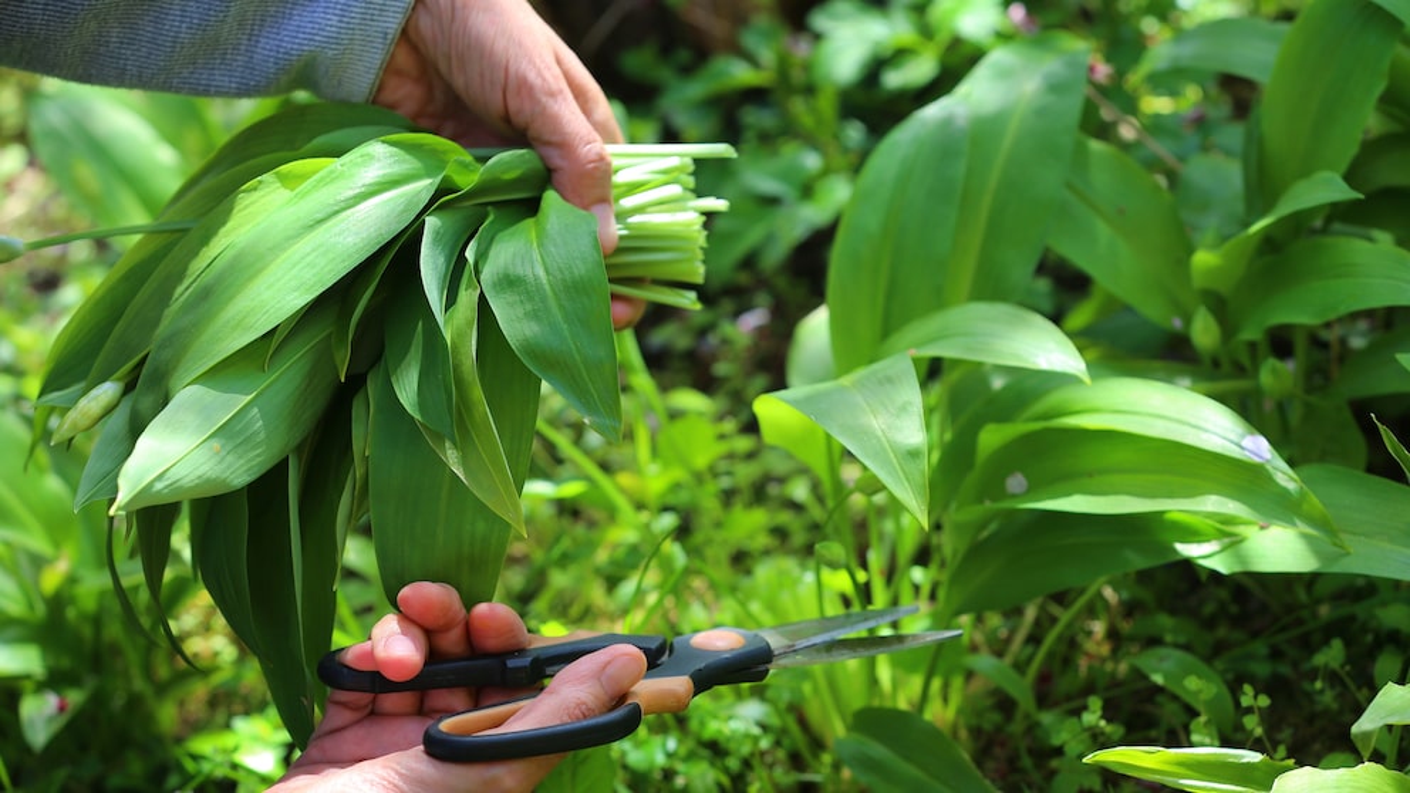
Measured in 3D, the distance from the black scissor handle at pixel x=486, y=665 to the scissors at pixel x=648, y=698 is 6.0 centimetres.
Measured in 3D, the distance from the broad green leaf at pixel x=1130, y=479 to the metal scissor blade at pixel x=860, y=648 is 11.0 centimetres.
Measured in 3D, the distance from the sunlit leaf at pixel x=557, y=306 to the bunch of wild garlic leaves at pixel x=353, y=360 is 8.4 centimetres.
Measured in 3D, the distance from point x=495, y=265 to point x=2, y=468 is 32.4 centimetres.
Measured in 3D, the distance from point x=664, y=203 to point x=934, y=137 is 11.5 centimetres.
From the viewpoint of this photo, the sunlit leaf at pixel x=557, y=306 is 59.3 centimetres away.
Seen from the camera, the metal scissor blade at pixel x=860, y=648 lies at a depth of 61.5 centimetres.
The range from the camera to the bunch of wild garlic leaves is 63.0 centimetres.
